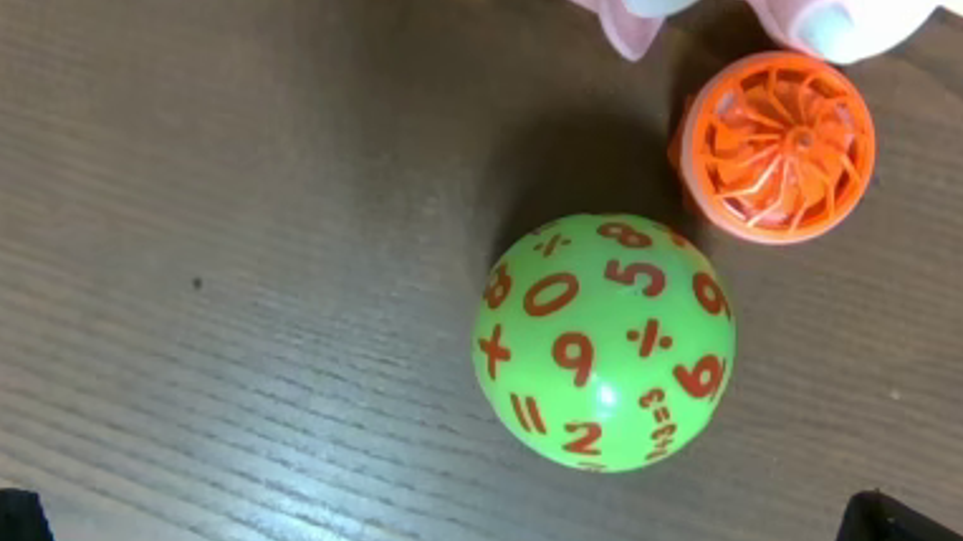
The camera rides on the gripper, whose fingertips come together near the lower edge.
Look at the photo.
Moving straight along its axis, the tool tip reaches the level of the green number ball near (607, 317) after 86 mm.
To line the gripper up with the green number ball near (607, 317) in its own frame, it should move 41 mm to the right and 22 mm down.
